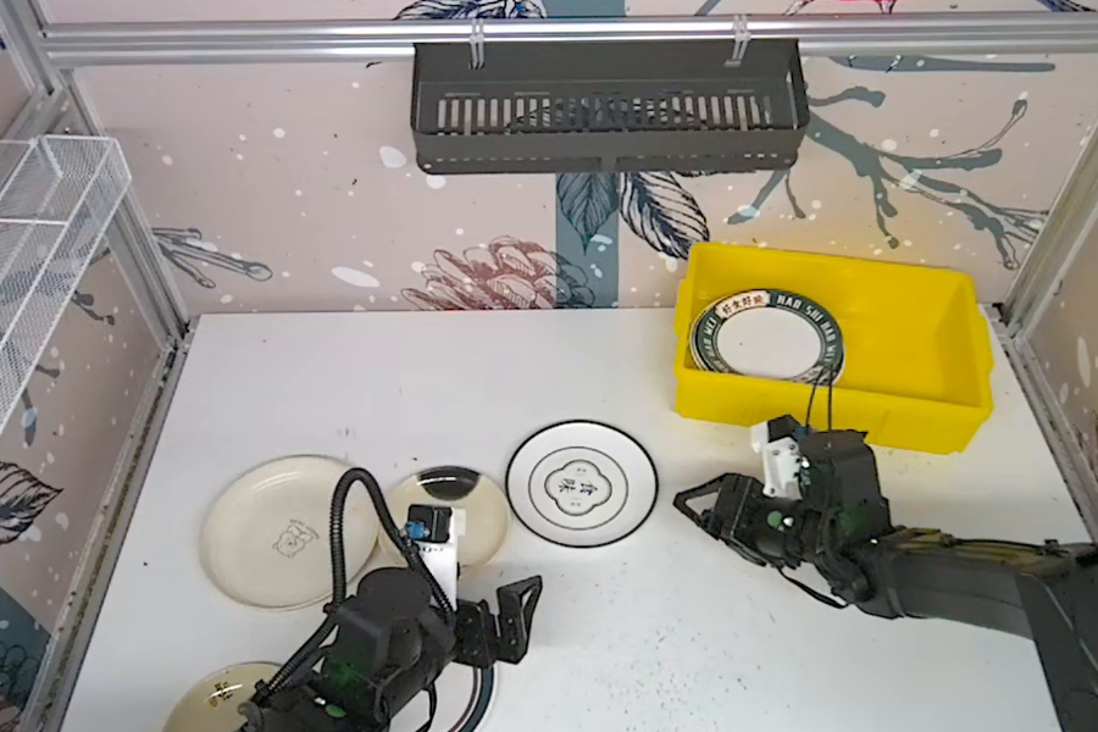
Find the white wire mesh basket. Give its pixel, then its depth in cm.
(57, 189), 94.7 cm
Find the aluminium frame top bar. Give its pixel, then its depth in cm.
(1069, 35), 96.5 cm
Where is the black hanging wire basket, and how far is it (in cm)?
(599, 115), 108.5 cm
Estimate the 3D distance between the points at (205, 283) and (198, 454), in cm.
28.6
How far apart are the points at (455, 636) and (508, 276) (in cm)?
61.5
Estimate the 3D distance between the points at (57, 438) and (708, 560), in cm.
76.3
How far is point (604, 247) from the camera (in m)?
1.22
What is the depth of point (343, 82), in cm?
104.4
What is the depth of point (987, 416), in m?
1.02
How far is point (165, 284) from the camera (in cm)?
124.1
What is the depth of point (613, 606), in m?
0.96
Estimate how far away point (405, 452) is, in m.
1.10
